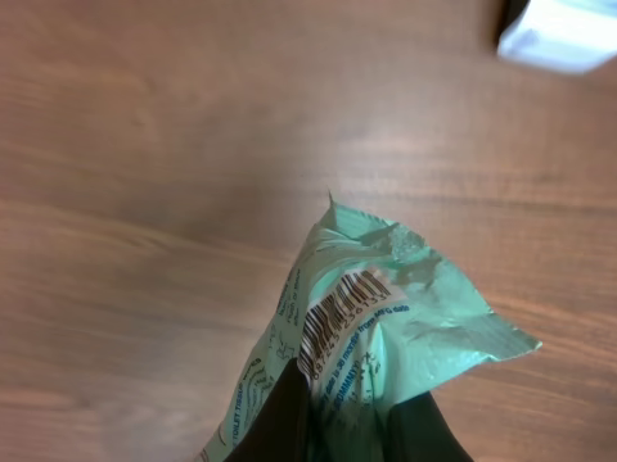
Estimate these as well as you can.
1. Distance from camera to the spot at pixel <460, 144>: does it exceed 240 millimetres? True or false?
True.
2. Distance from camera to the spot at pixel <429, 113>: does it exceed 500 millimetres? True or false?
False.
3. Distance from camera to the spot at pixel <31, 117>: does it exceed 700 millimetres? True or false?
False.
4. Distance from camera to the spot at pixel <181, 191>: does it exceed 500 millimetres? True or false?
False.
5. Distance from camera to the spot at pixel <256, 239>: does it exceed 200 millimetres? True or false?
True.
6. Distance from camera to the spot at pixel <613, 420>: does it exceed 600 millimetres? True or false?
False.
